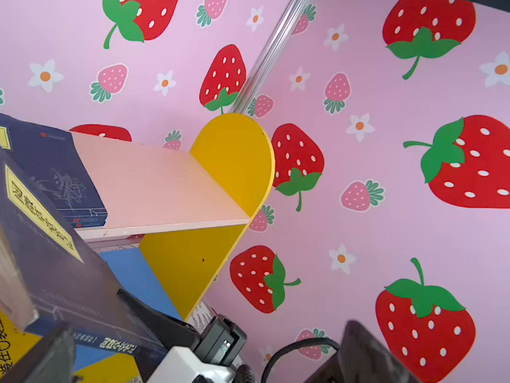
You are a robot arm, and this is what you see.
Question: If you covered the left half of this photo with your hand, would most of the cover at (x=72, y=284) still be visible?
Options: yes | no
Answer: no

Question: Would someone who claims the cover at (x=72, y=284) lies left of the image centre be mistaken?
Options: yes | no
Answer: no

